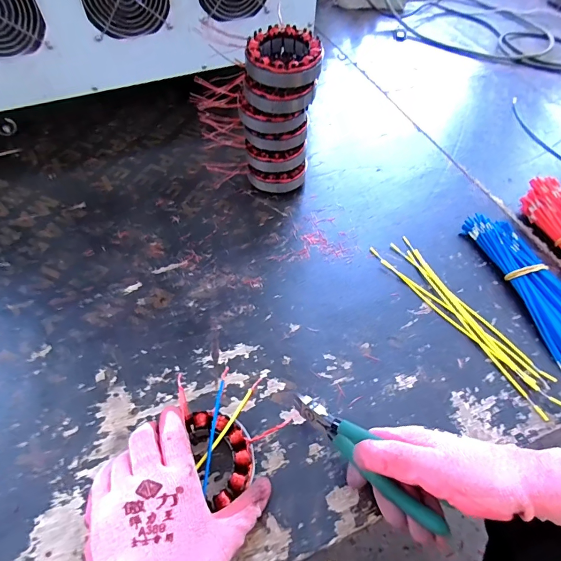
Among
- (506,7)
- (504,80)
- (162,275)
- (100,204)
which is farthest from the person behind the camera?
(506,7)

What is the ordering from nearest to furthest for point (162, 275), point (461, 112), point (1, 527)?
point (1, 527) < point (162, 275) < point (461, 112)

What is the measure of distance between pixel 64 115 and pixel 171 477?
65.1 cm

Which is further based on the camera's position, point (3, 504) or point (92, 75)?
point (92, 75)

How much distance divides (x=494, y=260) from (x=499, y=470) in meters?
0.302

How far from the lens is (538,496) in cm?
23.3

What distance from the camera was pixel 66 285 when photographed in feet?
1.455

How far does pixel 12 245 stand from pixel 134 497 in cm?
38.5

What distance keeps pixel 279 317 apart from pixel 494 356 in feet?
0.775

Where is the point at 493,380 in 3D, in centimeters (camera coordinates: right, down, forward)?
(22.0, 10.4, 38.6)

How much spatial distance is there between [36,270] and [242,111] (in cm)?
32.0

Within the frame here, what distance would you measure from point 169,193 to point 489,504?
19.85 inches

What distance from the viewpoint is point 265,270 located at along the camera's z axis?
46.8cm

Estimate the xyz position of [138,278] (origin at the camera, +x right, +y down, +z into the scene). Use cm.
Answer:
(-17.4, -0.2, 45.5)

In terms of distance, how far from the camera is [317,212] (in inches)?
20.82

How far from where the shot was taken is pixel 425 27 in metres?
0.923

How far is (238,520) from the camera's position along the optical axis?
27.3 centimetres

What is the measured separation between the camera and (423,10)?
93.3 cm

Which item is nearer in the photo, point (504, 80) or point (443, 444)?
point (443, 444)

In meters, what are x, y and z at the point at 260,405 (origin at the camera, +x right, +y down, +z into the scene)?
(-0.020, 0.123, 0.368)

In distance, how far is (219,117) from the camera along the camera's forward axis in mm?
504

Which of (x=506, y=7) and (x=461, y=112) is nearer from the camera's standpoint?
(x=461, y=112)

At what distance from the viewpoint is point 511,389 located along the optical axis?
0.382 metres
